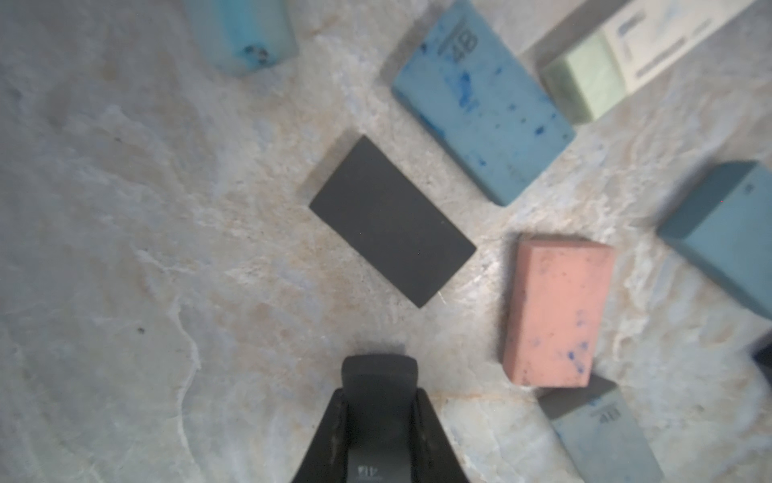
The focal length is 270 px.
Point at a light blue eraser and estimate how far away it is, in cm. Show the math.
Pixel: (462, 83)
Opposite edges: (424, 40), (543, 170)
Apparent size = √((543 − 424)² + (170 − 40)²) = 176 px
Real size ≈ 4.4 cm
Distance from the camera = focal length × real size ÷ apparent size = 270 × 4.4 ÷ 176 = 6.8 cm
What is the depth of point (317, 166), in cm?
8.3
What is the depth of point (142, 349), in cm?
10.1
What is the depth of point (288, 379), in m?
0.102
